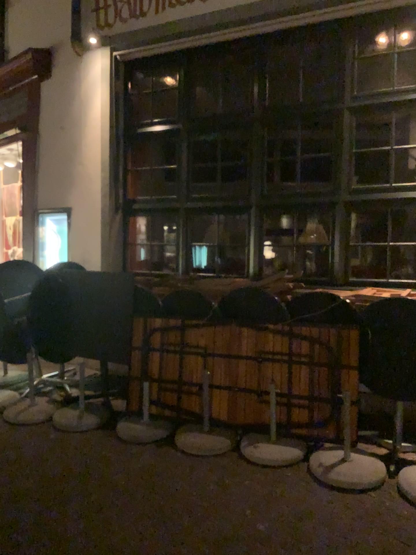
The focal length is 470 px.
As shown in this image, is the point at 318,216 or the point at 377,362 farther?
the point at 318,216

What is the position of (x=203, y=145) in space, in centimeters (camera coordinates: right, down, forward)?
(-4, -128, 475)

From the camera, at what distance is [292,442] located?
3.17 metres

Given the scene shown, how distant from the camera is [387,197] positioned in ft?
13.1

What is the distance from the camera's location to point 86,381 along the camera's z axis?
12.5ft

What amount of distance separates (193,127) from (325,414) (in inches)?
121

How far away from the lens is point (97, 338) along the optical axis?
412cm

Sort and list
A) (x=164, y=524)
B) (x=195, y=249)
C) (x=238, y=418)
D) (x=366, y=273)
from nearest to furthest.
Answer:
(x=164, y=524), (x=238, y=418), (x=366, y=273), (x=195, y=249)

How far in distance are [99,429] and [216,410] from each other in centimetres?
92

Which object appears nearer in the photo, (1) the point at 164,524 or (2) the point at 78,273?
(1) the point at 164,524

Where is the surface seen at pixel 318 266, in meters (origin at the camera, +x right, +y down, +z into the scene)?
(1.11, -0.05, 4.64)

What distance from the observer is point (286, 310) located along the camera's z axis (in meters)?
3.38

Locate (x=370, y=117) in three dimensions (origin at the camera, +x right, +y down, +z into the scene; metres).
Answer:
(1.41, -1.33, 4.03)

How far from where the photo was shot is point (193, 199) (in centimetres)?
483

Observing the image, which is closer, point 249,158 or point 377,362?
point 377,362

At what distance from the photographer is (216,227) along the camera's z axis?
4.73 metres

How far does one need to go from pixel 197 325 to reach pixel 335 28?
289 centimetres

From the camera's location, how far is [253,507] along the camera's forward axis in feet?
8.38

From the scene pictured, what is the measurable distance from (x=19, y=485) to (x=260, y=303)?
198 centimetres

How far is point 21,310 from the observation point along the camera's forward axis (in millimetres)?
4410

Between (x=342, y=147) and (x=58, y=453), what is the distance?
11.1ft

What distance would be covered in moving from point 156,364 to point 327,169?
2290 millimetres

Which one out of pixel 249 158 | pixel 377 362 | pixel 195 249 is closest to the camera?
pixel 377 362
